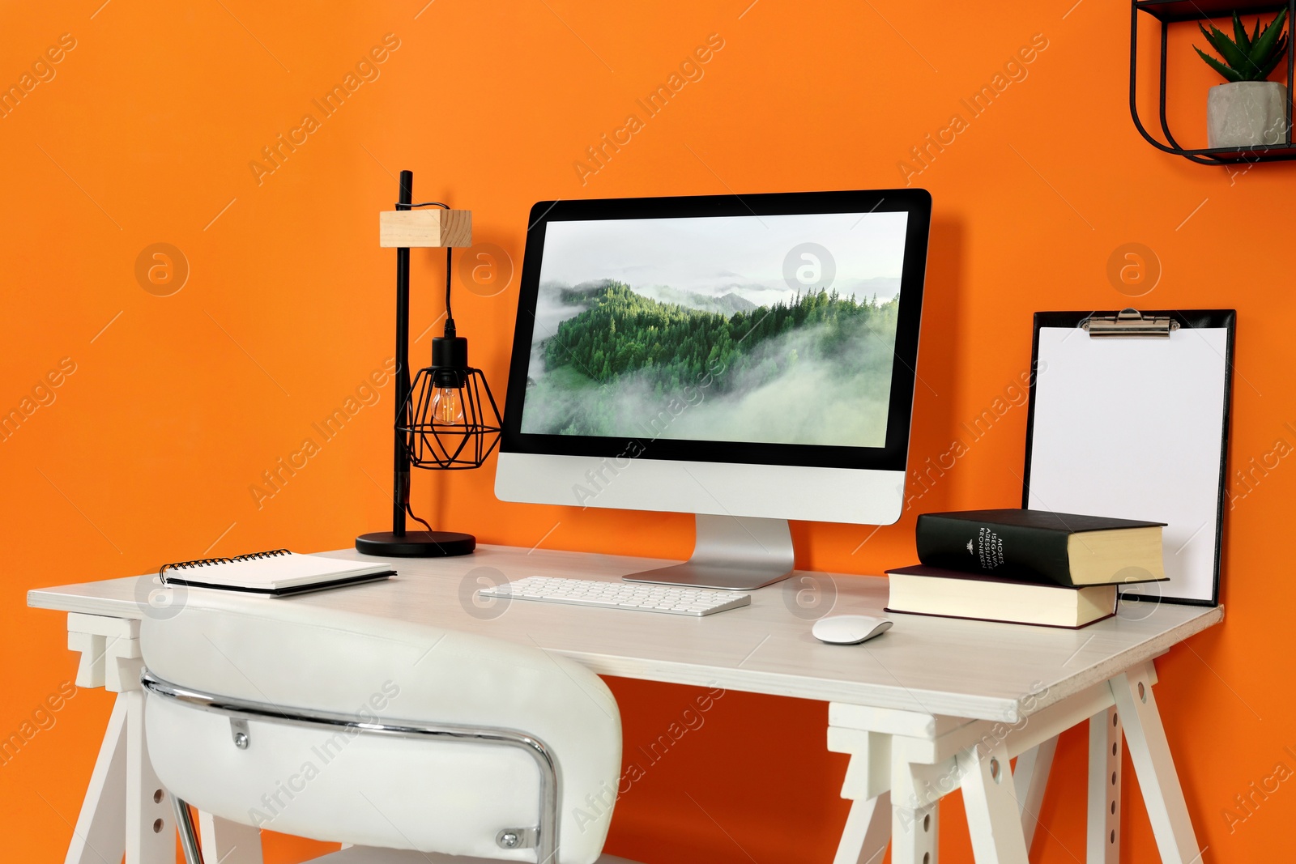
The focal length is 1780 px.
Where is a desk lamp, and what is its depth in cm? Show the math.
Position in the image: (436, 391)
Edge pixels: (410, 171), (431, 557)
Apparent size = sqrt((431 - 410)^2 + (557 - 171)^2) = 387 px
Physical size ≈ 53.2 cm
Depth = focal length * physical size / apparent size = 1780 * 53.2 / 387 = 244.7 cm
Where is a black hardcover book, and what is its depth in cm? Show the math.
Position in the image: (1043, 546)
Edge pixels: (917, 538), (1160, 553)
Apparent size = sqrt((1160 - 917)^2 + (553 - 538)^2) = 243 px
Physical size ≈ 25.7 cm
Depth = focal length * physical size / apparent size = 1780 * 25.7 / 243 = 188.3 cm
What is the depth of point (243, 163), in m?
2.715
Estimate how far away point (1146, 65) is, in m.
2.068
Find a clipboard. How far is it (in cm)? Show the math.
Position in the image: (1136, 432)
Edge pixels: (1099, 312), (1190, 602)
Apparent size = sqrt((1190 - 1099)^2 + (602 - 312)^2) = 304 px
Physical size ≈ 35.0 cm
Depth = focal length * physical size / apparent size = 1780 * 35.0 / 304 = 204.9 cm
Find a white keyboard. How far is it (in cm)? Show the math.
Position in the image: (620, 595)
Edge pixels: (477, 592), (749, 602)
Apparent size = sqrt((749 - 477)^2 + (602 - 592)^2) = 272 px
Physical size ≈ 30.1 cm
Depth = focal length * physical size / apparent size = 1780 * 30.1 / 272 = 197.0 cm
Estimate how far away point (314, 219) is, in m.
2.656
